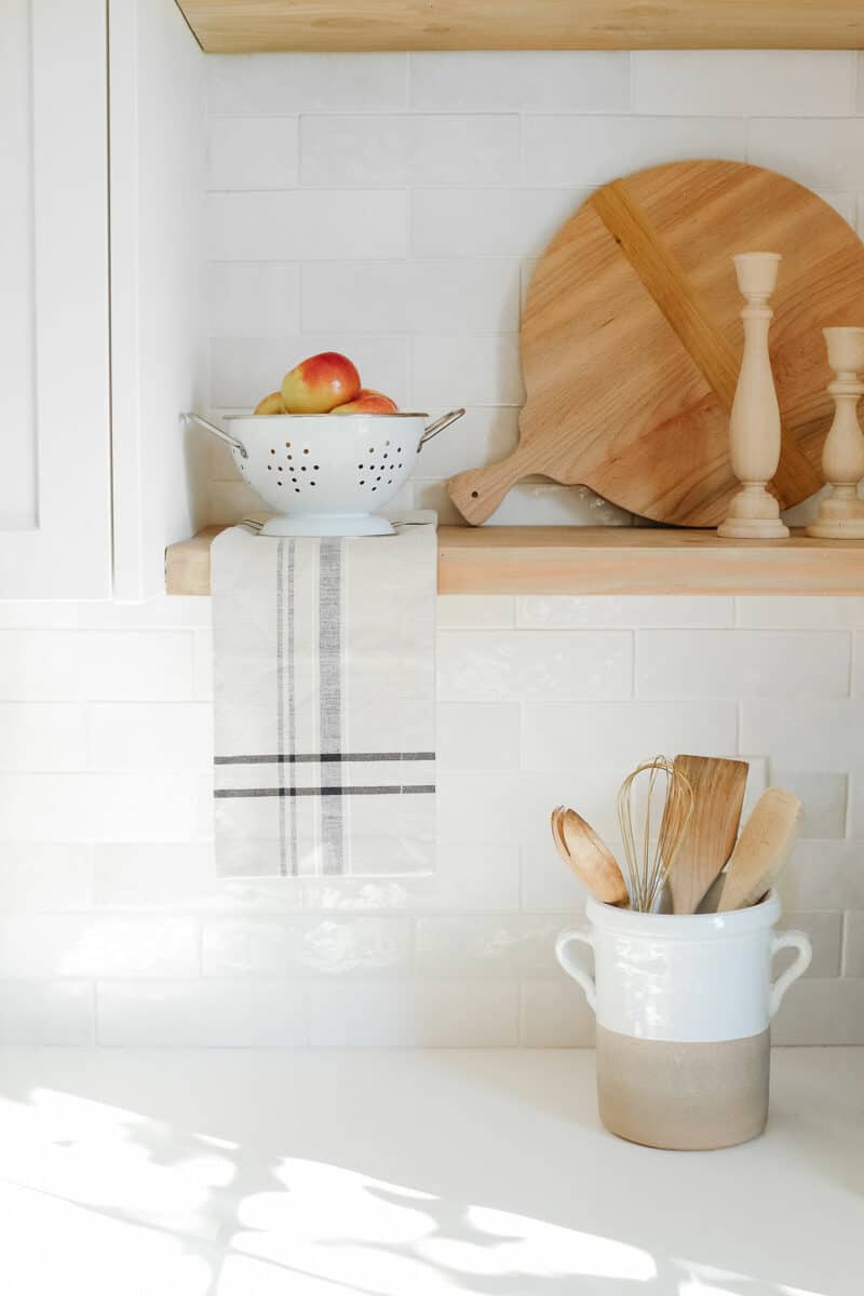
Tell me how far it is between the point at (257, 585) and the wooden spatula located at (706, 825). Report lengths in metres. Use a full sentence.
The distance of the point at (257, 585) from the wooden spatula located at (706, 825) is about 0.47 meters.

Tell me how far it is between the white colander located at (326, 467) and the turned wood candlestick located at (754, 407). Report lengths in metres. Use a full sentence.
The distance of the white colander located at (326, 467) from the turned wood candlestick located at (754, 407) is about 0.37 meters.

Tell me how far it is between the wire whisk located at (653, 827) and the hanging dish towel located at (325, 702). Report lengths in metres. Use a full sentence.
The distance of the wire whisk located at (653, 827) from the hanging dish towel located at (325, 702) is about 0.44 meters.

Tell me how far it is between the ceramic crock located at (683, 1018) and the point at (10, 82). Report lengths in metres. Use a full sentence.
The distance of the ceramic crock located at (683, 1018) from the point at (10, 82) is about 0.95 meters.

